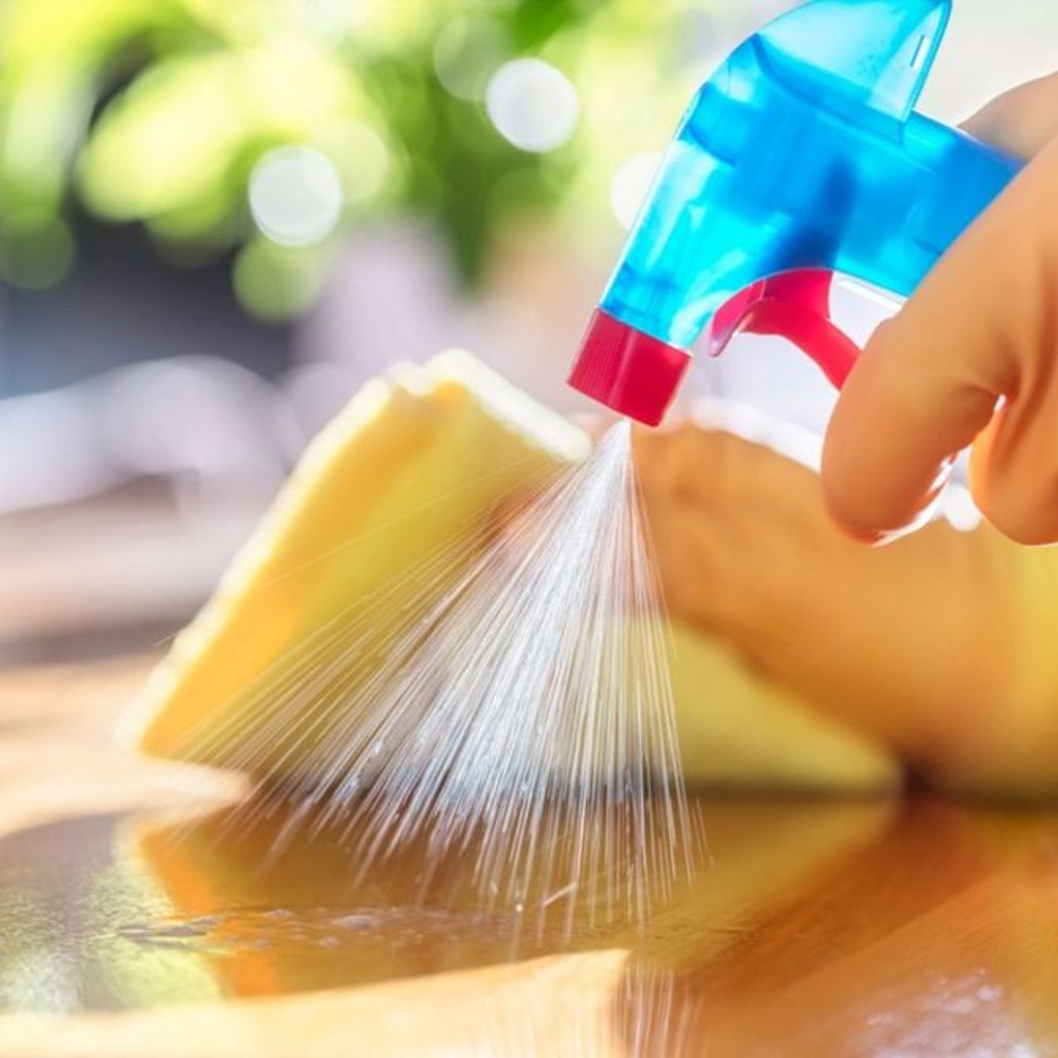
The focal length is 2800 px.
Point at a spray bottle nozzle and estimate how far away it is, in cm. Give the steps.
Location: (627, 370)
Endpoints: (581, 341), (675, 397)
Span in pixels = sqrt((675 - 581)^2 + (397 - 341)^2) = 109 px
Physical span ≈ 2.0 cm
Depth = focal length * physical span / span in pixels = 2800 * 2.0 / 109 = 51.4 cm
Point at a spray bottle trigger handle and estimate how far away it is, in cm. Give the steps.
Location: (788, 319)
Endpoints: (722, 305), (858, 346)
Span in pixels = sqrt((858 - 722)^2 + (346 - 305)^2) = 142 px
Physical span ≈ 2.6 cm
Depth = focal length * physical span / span in pixels = 2800 * 2.6 / 142 = 51.3 cm
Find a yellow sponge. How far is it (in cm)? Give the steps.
Location: (378, 567)
Endpoints: (239, 555), (896, 769)
Span in pixels = sqrt((896 - 239)^2 + (769 - 555)^2) = 691 px
Physical span ≈ 15.1 cm
Depth = focal length * physical span / span in pixels = 2800 * 15.1 / 691 = 61.2 cm
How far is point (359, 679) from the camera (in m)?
0.603
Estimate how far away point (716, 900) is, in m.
0.519
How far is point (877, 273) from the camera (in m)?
0.508
